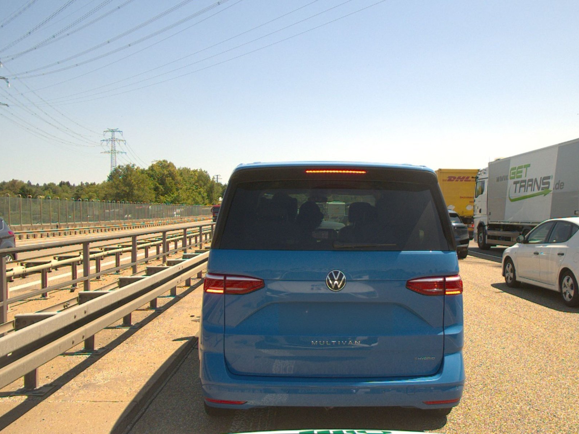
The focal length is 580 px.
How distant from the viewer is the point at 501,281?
13.3m

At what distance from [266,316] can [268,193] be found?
775 mm

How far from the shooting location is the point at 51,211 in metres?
57.0

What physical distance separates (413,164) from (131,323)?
4721 mm

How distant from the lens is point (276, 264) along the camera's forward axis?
375cm

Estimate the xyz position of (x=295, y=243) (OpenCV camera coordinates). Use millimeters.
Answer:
(36, 163, 3813)

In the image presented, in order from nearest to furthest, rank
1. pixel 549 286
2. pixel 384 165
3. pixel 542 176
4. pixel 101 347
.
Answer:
pixel 384 165, pixel 101 347, pixel 549 286, pixel 542 176

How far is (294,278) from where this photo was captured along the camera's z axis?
3.74m

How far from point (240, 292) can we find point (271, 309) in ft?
0.74

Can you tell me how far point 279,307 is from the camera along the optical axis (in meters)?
3.78

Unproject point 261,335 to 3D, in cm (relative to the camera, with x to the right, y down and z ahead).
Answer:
(-18, 72, 376)

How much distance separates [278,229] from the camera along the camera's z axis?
13.2 feet

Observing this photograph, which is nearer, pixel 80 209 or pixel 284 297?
pixel 284 297

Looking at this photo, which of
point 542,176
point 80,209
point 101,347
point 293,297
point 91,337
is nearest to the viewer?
point 293,297

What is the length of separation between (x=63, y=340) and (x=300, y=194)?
217cm

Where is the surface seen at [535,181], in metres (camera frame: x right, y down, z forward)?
(8.46, -1.18, 19.72)

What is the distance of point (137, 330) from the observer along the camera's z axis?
7.32 meters

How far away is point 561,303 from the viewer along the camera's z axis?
32.9ft

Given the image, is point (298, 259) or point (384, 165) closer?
point (298, 259)

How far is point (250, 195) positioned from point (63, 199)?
61.3 meters

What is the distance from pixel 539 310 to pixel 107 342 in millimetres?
6582

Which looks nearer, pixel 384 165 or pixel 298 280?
pixel 298 280

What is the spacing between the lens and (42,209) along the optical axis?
54981 millimetres
